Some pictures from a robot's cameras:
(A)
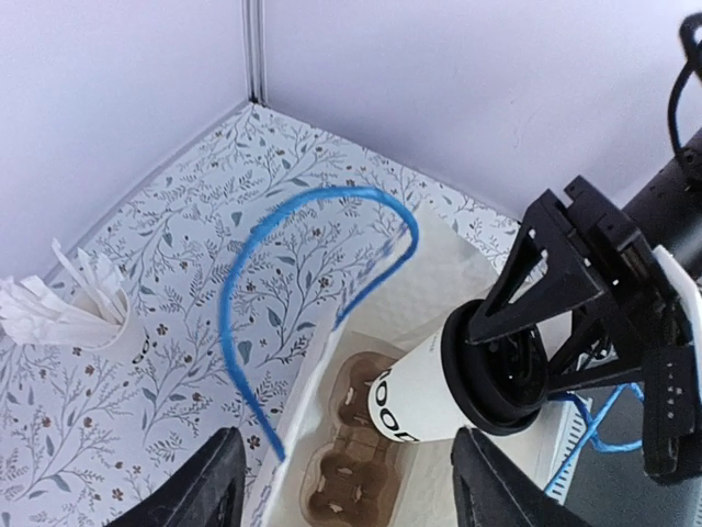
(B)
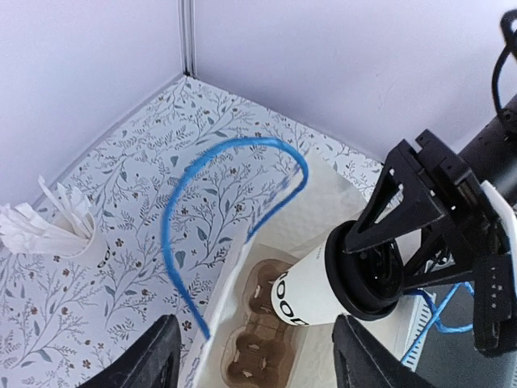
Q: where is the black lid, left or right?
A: Right
